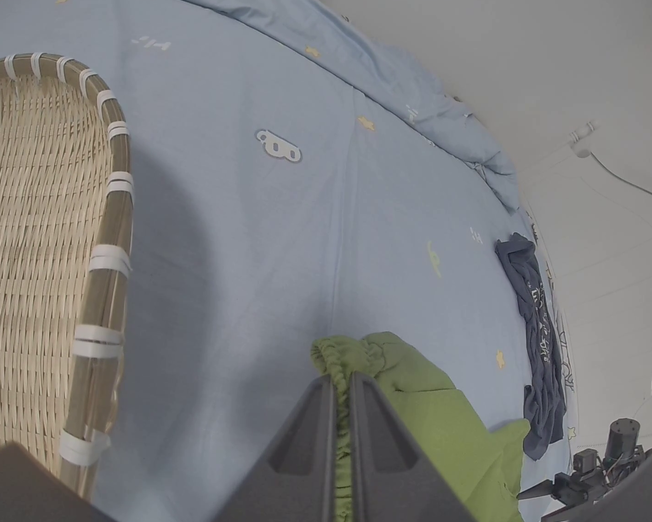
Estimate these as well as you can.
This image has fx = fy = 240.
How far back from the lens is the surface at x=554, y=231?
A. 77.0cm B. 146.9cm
A. 77.0cm

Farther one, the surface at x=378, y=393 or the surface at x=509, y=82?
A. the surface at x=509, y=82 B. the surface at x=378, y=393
A. the surface at x=509, y=82

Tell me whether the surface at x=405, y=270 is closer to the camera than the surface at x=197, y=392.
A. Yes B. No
B. No

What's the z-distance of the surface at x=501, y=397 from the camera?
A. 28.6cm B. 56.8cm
A. 28.6cm

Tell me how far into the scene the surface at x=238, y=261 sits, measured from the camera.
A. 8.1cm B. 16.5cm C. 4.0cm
B. 16.5cm

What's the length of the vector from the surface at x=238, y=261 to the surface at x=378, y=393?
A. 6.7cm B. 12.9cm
B. 12.9cm

